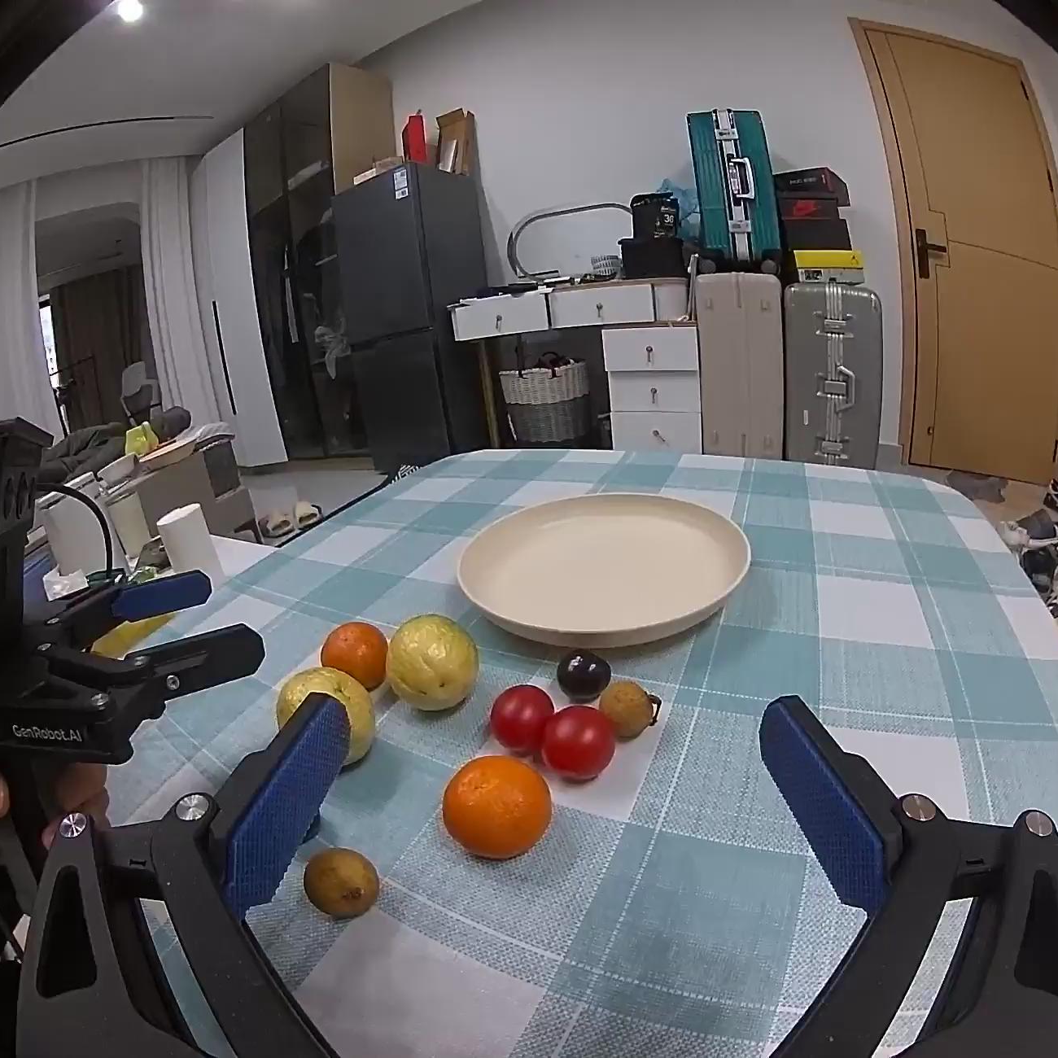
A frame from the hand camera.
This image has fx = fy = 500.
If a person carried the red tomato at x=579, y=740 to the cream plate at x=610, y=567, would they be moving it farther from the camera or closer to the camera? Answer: farther
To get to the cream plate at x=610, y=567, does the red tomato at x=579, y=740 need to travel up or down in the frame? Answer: up
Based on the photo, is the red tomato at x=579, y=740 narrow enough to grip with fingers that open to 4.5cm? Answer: yes
